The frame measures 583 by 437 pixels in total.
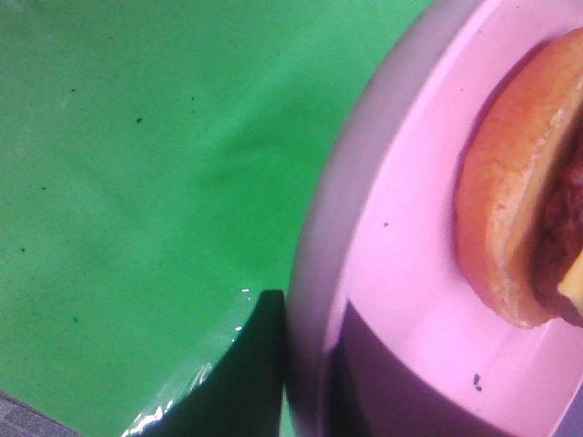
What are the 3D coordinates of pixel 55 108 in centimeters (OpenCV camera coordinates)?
(-10.7, -4.2, 20.7)

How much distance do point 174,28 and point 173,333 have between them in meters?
0.169

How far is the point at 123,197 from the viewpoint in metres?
0.234

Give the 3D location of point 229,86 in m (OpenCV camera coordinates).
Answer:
(-0.036, -0.066, 0.260)

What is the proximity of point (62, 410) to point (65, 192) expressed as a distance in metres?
0.113

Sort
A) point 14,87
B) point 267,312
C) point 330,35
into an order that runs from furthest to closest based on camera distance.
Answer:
point 330,35, point 14,87, point 267,312

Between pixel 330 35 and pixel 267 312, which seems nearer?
pixel 267 312

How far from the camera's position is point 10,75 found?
0.637ft

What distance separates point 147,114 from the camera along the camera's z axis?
0.234 meters

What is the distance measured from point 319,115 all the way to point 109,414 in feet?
0.715

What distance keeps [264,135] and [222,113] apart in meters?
0.032

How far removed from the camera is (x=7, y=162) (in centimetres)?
19.9

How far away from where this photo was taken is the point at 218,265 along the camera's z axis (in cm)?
27.8

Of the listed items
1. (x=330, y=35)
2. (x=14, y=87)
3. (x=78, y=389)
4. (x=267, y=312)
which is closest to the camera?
(x=267, y=312)

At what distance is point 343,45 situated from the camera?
30.7cm

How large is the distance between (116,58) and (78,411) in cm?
18.2

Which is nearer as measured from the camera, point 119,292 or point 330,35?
point 119,292

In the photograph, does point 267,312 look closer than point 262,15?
Yes

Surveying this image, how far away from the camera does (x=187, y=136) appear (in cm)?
24.9

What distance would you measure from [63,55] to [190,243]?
11.5 centimetres

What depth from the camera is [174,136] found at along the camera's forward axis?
0.245 meters

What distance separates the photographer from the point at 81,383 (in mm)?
239

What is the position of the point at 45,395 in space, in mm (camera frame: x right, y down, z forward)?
(-123, 97, 229)
